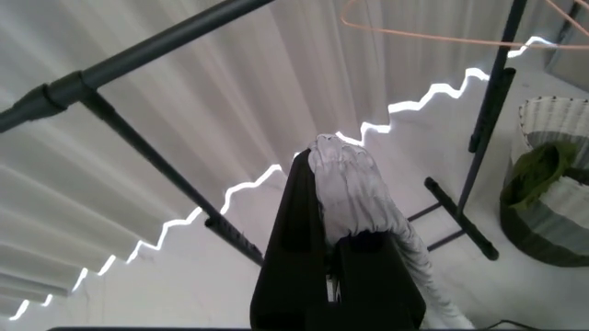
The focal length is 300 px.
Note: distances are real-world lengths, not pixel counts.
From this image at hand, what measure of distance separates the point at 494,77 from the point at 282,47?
2.315ft

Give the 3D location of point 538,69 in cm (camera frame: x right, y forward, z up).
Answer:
(125.6, 153.0, 49.9)

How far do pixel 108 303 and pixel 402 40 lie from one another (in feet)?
6.117

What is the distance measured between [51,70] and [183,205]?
849mm

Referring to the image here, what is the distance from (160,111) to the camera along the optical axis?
111.5 centimetres

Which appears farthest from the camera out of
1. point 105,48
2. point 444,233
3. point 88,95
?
point 444,233

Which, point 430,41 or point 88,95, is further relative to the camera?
point 430,41

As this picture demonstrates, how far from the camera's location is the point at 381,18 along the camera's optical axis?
1.155m

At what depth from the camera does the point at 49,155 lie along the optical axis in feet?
3.524

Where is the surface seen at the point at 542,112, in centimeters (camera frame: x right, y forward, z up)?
(80.1, 96.1, 17.3)

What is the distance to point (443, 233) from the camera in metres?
1.214

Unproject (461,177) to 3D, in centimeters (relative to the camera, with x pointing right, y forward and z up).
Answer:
(73.8, 132.1, -5.4)

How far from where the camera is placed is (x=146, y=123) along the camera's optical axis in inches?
44.27

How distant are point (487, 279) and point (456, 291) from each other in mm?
116

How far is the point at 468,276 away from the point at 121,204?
1.500 m

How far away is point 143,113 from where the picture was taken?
1091mm

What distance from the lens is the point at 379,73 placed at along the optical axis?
1.330m

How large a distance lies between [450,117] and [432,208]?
0.540m

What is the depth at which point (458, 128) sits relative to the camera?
1471mm

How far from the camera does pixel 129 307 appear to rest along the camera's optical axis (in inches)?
55.63

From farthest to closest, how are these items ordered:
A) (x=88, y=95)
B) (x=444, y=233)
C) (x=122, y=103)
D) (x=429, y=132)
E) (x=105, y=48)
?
1. (x=429, y=132)
2. (x=444, y=233)
3. (x=122, y=103)
4. (x=105, y=48)
5. (x=88, y=95)

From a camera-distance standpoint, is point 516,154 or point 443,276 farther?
point 443,276

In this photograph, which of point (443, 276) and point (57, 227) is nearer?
point (443, 276)
